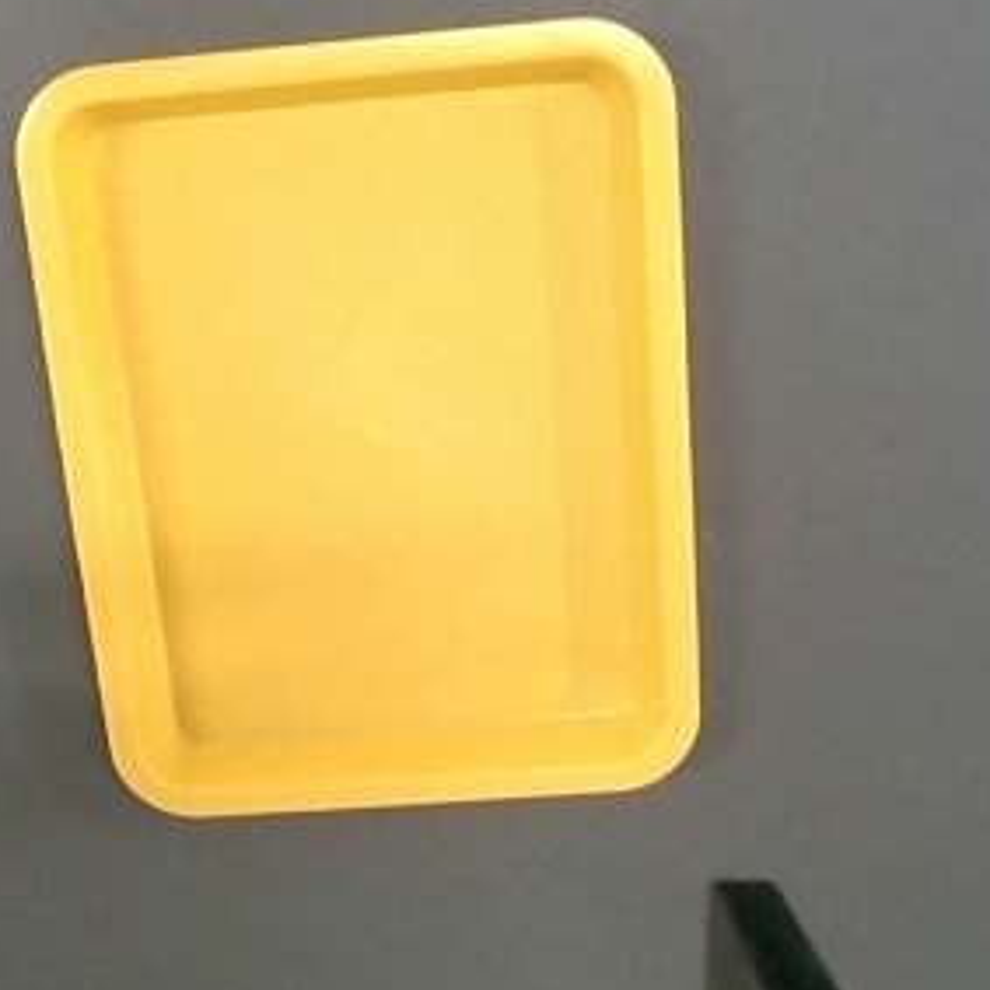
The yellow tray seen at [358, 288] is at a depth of 58 cm.
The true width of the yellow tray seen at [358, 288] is 26 cm.
